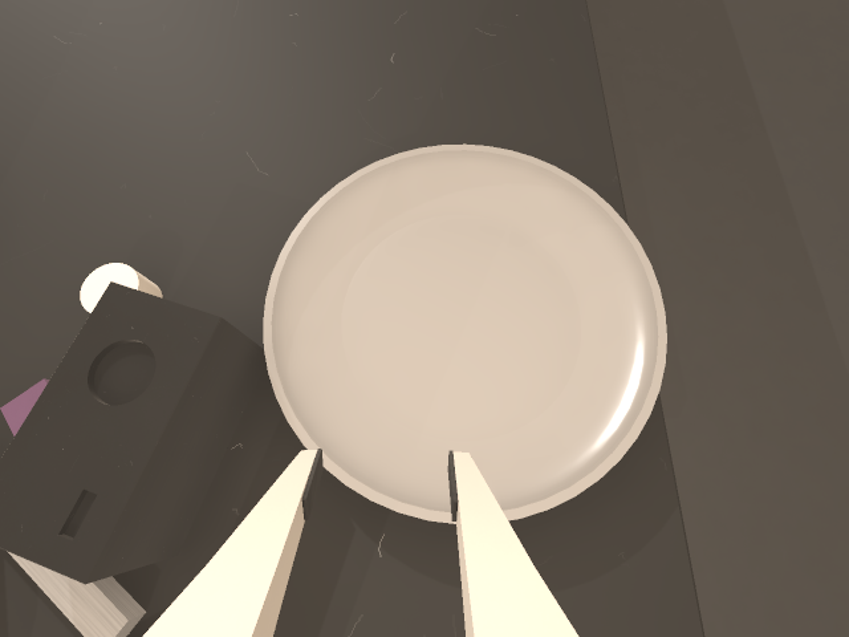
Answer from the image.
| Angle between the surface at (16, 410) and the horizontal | 0° |
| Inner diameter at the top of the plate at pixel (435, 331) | 22.0 centimeters |
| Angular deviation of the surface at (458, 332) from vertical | 90° |
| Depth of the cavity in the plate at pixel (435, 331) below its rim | 2.1 centimeters |
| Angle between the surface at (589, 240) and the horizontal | 23° |
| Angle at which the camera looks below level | 70° |
